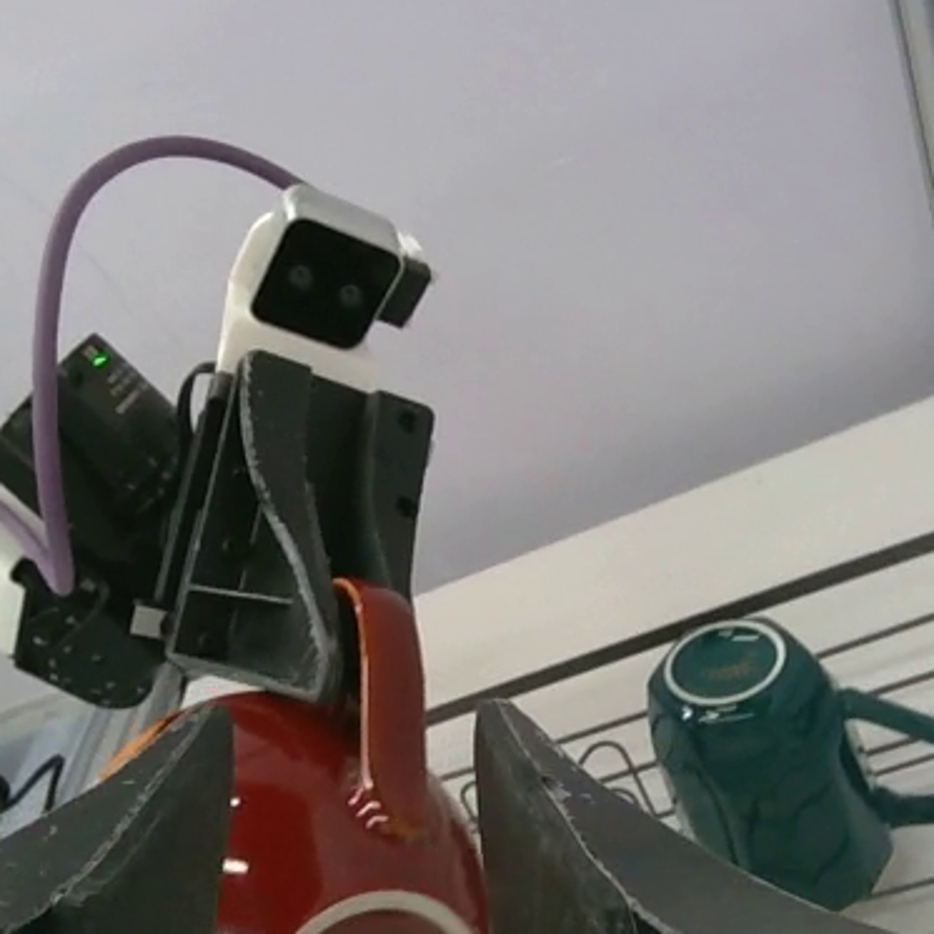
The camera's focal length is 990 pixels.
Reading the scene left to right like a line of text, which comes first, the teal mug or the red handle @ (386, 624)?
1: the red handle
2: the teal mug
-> 1: the red handle
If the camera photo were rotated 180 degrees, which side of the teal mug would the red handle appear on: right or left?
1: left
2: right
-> 2: right
